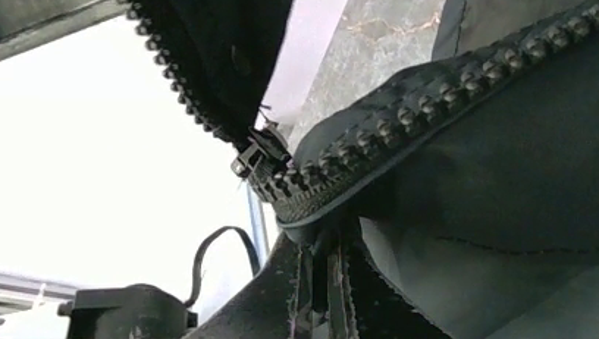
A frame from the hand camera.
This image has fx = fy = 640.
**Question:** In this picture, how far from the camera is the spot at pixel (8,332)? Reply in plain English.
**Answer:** From the lens, the spot at pixel (8,332) is about 0.389 m away.

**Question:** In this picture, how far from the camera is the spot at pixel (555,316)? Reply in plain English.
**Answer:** From the lens, the spot at pixel (555,316) is about 0.217 m away.

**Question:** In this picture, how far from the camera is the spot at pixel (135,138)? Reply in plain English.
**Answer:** From the lens, the spot at pixel (135,138) is about 0.682 m away.

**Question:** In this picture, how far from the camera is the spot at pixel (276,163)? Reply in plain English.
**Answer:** From the lens, the spot at pixel (276,163) is about 0.127 m away.

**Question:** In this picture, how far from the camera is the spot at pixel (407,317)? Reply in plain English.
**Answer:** From the lens, the spot at pixel (407,317) is about 0.087 m away.

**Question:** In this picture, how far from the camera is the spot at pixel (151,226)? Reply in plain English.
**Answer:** From the lens, the spot at pixel (151,226) is about 0.753 m away.

